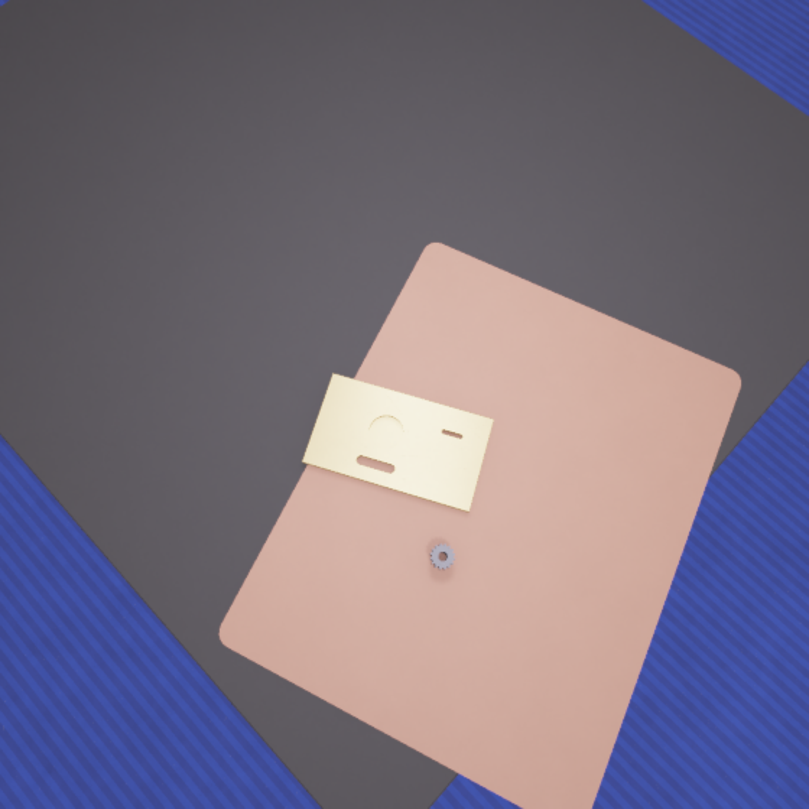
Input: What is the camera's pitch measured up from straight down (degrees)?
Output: 16 degrees
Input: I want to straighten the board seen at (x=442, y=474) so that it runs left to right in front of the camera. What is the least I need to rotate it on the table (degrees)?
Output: 17 degrees
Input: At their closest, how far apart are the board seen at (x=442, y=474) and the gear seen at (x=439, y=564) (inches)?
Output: 1.5 inches
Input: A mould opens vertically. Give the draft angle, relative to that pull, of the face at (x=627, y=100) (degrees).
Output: 90 degrees
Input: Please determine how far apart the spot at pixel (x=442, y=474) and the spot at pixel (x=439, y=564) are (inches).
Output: 3.6 inches
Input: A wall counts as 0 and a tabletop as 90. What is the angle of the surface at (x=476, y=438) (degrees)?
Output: 90 degrees
